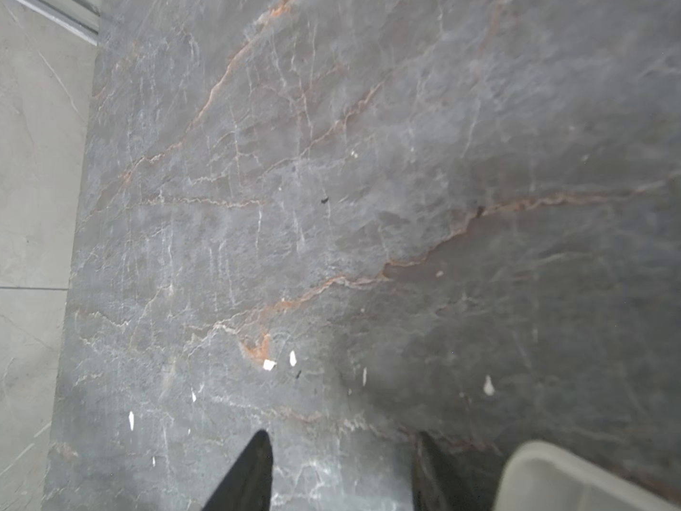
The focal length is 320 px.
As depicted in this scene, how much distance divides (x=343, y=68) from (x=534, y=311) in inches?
4.24

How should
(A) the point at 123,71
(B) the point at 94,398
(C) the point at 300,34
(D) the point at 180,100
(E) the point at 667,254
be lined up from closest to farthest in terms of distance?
(E) the point at 667,254 < (C) the point at 300,34 < (D) the point at 180,100 < (B) the point at 94,398 < (A) the point at 123,71

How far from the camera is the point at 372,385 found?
10.8cm

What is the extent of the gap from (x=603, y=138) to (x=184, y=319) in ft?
0.622

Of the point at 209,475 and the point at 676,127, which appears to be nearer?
the point at 676,127

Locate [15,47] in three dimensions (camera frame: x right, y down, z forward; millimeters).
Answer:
(-322, -194, 325)

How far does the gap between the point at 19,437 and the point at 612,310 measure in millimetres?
497

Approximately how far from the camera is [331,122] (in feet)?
0.428

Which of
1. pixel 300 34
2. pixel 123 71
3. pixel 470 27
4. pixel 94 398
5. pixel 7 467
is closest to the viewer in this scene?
pixel 470 27

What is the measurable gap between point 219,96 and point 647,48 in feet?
0.581

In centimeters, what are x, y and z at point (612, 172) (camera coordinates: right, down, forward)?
(6.6, -1.9, 7.7)

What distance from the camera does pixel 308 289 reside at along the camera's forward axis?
12.8 centimetres

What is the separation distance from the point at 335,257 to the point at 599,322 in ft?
0.264

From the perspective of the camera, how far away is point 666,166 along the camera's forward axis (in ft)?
0.236

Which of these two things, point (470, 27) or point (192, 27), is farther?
point (192, 27)

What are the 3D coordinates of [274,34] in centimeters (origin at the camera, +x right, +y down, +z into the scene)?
(-3.2, -9.9, 15.7)

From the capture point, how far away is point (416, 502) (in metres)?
0.091

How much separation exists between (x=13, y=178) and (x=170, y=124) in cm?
24.7

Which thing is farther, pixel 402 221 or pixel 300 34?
pixel 300 34

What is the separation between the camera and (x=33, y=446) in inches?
13.30

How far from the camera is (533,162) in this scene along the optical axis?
0.087m

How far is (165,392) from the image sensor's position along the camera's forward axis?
18.1 centimetres

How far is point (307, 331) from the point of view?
4.96 inches
